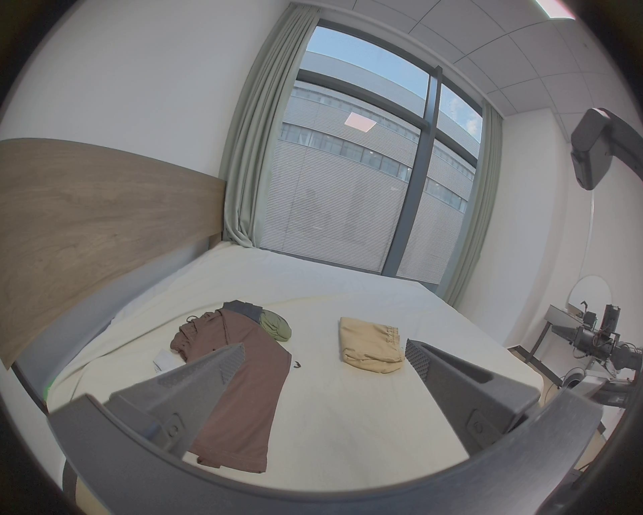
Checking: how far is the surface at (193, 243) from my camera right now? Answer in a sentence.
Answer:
The camera's distance to the surface at (193, 243) comes out to 839 millimetres.
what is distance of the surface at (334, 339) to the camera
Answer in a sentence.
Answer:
The depth of the surface at (334, 339) is 600 millimetres.
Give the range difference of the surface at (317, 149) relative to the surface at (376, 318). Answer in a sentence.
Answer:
From the viewpoint, the surface at (317, 149) is farther than the surface at (376, 318) by approximately 530 millimetres.
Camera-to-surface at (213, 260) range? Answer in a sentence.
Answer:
The camera's distance to the surface at (213, 260) comes out to 893 millimetres.
